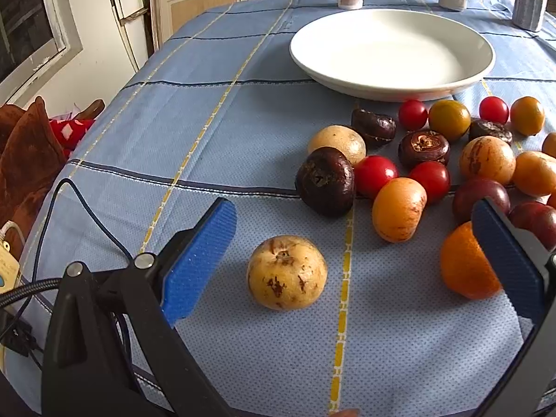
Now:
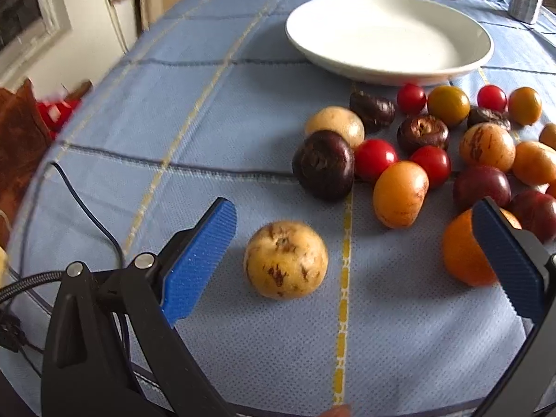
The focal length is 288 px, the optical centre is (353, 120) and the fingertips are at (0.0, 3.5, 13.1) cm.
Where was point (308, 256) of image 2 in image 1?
[306, 269]
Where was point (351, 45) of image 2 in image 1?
[354, 62]
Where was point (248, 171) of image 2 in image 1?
[254, 188]
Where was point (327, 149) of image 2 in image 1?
[327, 167]
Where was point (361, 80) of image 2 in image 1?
[364, 97]
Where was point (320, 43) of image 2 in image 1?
[324, 62]
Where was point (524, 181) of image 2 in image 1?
[525, 191]
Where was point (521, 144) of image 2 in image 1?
[521, 155]
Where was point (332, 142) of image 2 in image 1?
[332, 159]
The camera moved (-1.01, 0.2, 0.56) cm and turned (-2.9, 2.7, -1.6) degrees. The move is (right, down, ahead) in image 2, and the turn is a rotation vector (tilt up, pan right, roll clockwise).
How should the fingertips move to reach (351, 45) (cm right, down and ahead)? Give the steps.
In image 1: (354, 62)
Lens distortion: small
Corrected for the turn = (354, 62) rotated by (2.9, -2.7, 1.6) degrees = (342, 46)
Disparity in x = 342 − 351 = -9 px, too small to triangulate
Estimated depth ≈ 34.5 cm
Right of the camera ≈ -0.2 cm
Down from the camera ≈ -9.2 cm
From the fingertips = (right, down, depth) − fingertips = (-0.2, -9.2, 34.5) − (0.0, 3.5, 13.1) = (-0.2, -12.7, 21.4) cm
Between the fingers? no
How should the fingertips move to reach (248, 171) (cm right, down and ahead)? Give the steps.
In image 1: (254, 188)
Lens distortion: too large to triangulate
Estimated depth ≈ 20.5 cm
Right of the camera ≈ -7.9 cm
Down from the camera ≈ 3.8 cm
From the fingertips = (right, down, depth) − fingertips = (-7.9, 3.8, 20.5) − (0.0, 3.5, 13.1) = (-7.9, 0.3, 7.4) cm
Between the fingers? no
